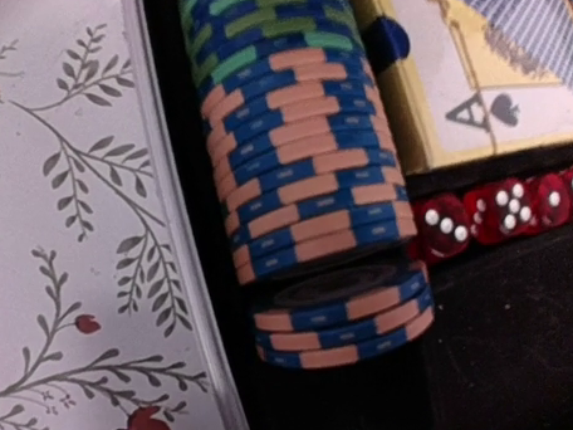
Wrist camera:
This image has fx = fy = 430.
The image puts the spot at (441,45) at a depth of 0.099 metres.
When the spot at (309,287) and the spot at (108,282) are compared by camera distance, the farther is the spot at (108,282).
In camera coordinates, the spot at (74,160) has a depth of 0.106 metres.
The spot at (400,64) is at a depth of 0.095 metres.
Of the spot at (244,47) and the spot at (108,20), the lower depth value goes to the spot at (244,47).
